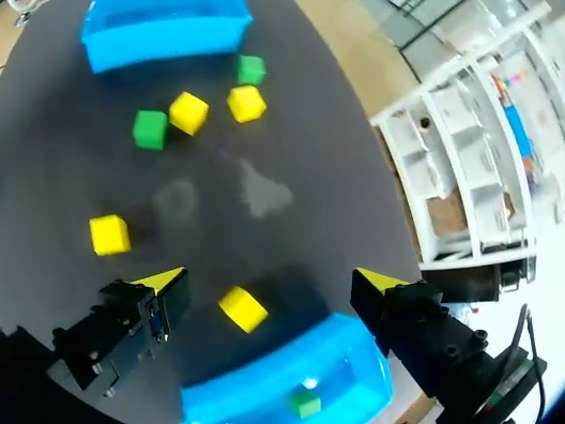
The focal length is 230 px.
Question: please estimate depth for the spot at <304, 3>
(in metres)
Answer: Around 1.482 metres

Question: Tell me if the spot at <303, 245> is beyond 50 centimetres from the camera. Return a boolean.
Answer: False

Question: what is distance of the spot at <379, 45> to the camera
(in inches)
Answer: Around 71.4 inches

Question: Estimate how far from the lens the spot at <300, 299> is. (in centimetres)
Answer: Around 25.0 centimetres

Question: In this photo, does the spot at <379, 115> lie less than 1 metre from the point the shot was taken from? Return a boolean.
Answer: False

